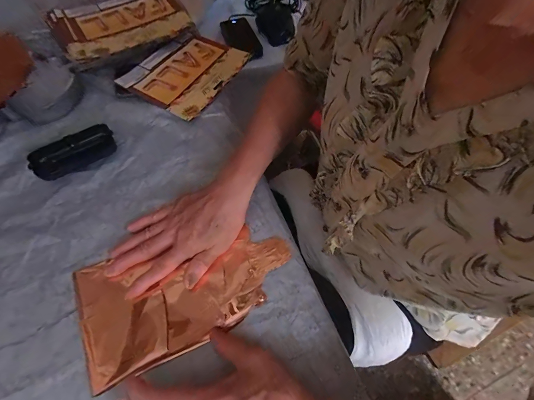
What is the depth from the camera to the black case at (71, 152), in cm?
39.4
